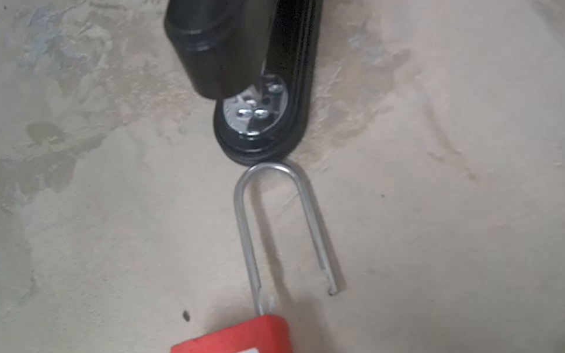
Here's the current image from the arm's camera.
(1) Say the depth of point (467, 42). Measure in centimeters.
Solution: around 16.1 centimeters
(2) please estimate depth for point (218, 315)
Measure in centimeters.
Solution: around 15.5 centimeters
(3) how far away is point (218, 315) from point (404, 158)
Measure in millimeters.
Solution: around 93 millimeters
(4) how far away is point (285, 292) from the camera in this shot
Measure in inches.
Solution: around 5.9 inches
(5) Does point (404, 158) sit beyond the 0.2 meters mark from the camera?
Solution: nope
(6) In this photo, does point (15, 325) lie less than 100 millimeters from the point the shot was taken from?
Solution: nope
